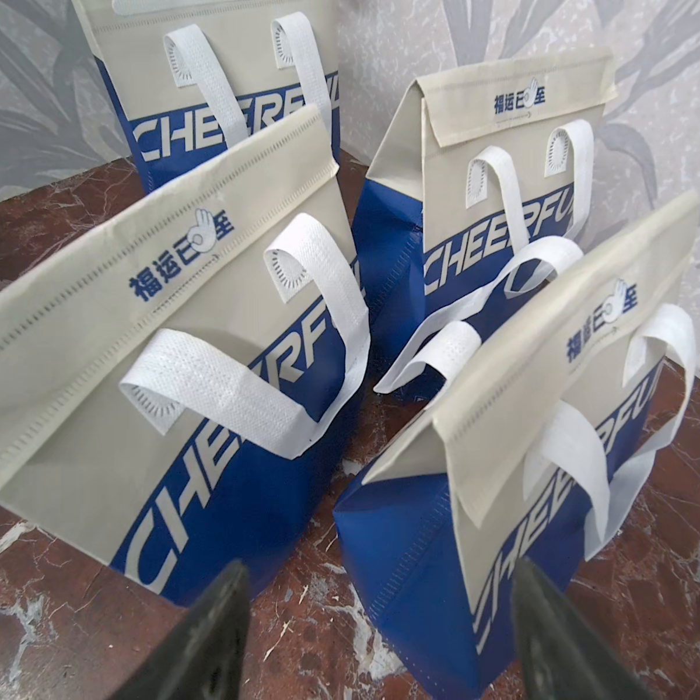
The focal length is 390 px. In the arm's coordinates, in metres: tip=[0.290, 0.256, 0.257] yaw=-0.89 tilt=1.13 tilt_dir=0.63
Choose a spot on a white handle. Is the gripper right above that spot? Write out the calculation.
White handle: at (183, 375)
Where the gripper would land: (345, 648)
Error right in the image ≈ -0.074 m
Error up in the image ≈ 0.068 m
Image right, in the arm's axes = (cos(yaw), sin(yaw)) = (cos(-0.89), sin(-0.89)) = (0.629, -0.777)
Image up, in the arm's axes = (-sin(yaw), cos(yaw)) = (0.777, 0.629)
Move = error right * image right + error up * image up = -0.074 * (0.629, -0.777) + 0.068 * (0.777, 0.629) = (0.006, 0.100) m
Goal = tip + move = (0.290, 0.256) + (0.006, 0.100) = (0.296, 0.356) m
Distance to move = sqrt(0.006^2 + 0.100^2) = 0.100 m
Lined up (within 0.02 m)? 0.100 >= 0.02, so no
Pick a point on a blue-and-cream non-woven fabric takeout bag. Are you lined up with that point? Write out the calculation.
Blue-and-cream non-woven fabric takeout bag: at (210, 69)
Where the gripper would land: (345, 648)
Error right in the image ≈ -0.132 m
Error up in the image ≈ 0.331 m
Image right, in the arm's axes = (cos(yaw), sin(yaw)) = (cos(-0.89), sin(-0.89)) = (0.629, -0.777)
Image up, in the arm's axes = (-sin(yaw), cos(yaw)) = (0.777, 0.629)
Move = error right * image right + error up * image up = -0.132 * (0.629, -0.777) + 0.331 * (0.777, 0.629) = (0.174, 0.311) m
Goal = tip + move = (0.290, 0.256) + (0.174, 0.311) = (0.464, 0.567) m
Distance to move = sqrt(0.174^2 + 0.311^2) = 0.356 m
Lined up (within 0.02 m)? 0.356 >= 0.02, so no
